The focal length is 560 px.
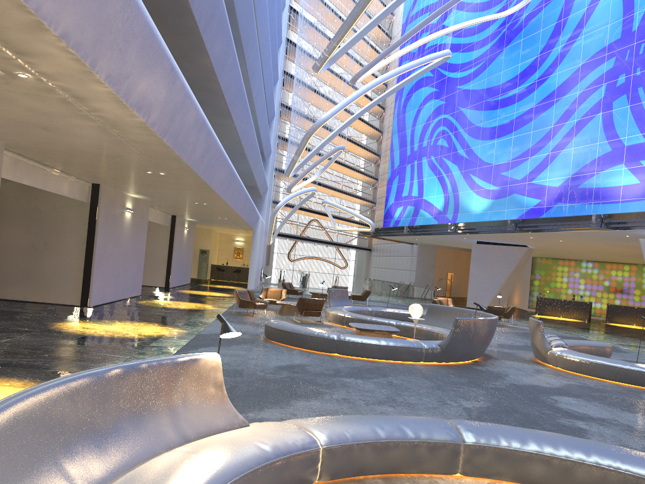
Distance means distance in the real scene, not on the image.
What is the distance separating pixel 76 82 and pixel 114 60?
20.7 inches

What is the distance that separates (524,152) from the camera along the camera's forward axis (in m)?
28.2

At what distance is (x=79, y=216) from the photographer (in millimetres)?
15476

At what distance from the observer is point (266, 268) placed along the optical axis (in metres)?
51.0

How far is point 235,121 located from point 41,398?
15616 millimetres

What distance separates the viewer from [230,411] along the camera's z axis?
4575 millimetres

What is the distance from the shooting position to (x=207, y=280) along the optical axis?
36983 mm

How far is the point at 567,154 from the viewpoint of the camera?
83.6 feet

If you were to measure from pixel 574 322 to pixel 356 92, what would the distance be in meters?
16.9

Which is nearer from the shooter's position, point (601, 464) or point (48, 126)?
point (601, 464)

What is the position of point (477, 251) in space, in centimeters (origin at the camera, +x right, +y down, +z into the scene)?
(950, -61, 3417)

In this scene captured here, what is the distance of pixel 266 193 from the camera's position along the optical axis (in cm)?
3902

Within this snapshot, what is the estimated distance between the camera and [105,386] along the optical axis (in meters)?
3.58

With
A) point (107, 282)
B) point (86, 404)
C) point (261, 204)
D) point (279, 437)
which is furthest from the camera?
point (261, 204)

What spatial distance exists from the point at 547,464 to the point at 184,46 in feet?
40.4

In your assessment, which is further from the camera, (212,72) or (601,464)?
(212,72)

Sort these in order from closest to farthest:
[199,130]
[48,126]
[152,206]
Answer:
[48,126]
[199,130]
[152,206]

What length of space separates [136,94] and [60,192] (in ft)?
26.5

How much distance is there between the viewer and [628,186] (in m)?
22.3

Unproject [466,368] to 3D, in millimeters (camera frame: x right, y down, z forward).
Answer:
(2853, 2138, 11065)

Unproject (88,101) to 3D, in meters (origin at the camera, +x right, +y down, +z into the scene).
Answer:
(-2.76, -1.89, 6.59)

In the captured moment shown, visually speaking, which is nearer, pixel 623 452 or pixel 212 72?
pixel 623 452

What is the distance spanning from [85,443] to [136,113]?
4.80 m
